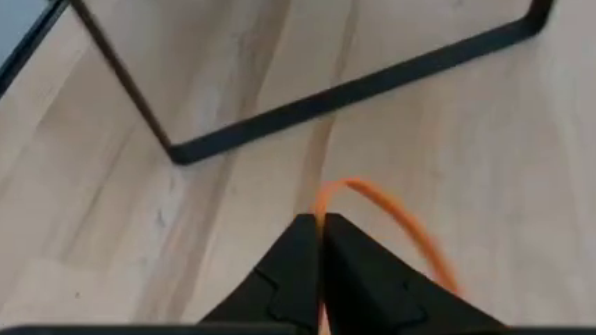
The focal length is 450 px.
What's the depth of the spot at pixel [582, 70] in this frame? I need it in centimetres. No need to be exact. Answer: 25
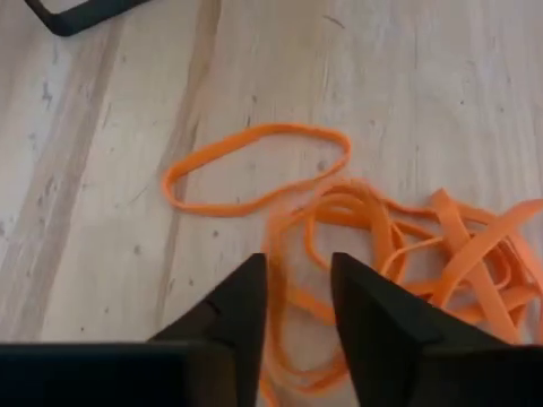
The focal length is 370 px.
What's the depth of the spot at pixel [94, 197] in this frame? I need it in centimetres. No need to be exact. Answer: 15
